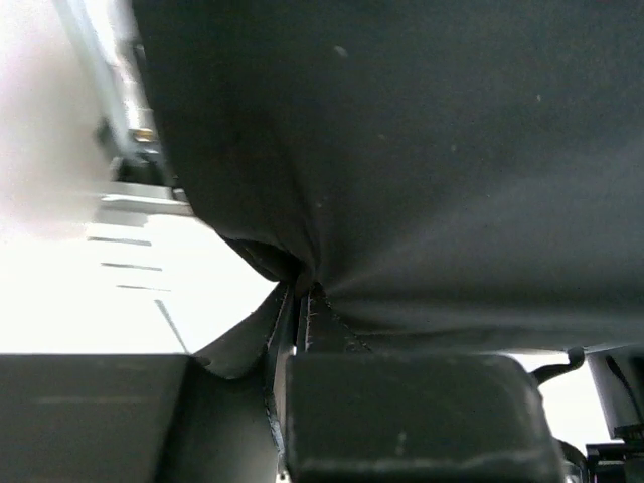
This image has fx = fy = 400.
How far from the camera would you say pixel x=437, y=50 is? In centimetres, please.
12.3 centimetres
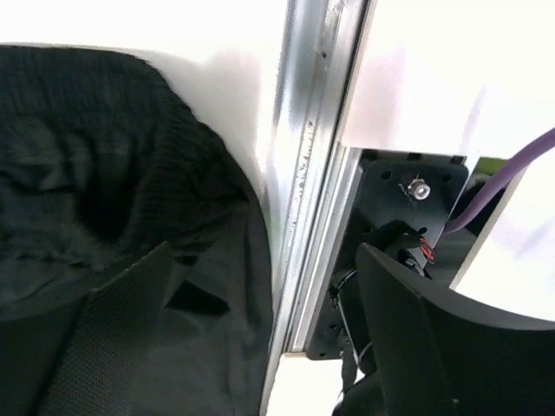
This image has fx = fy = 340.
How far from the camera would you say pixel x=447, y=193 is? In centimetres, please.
22.0 centimetres
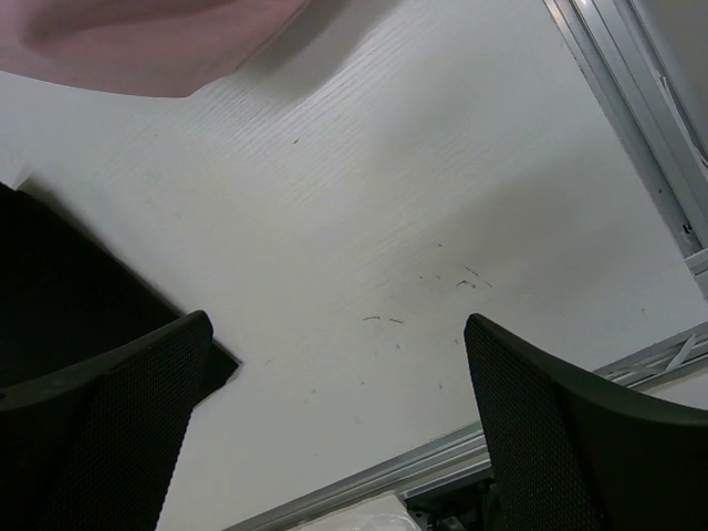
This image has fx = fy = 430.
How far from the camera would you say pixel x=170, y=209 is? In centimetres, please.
37.4 centimetres
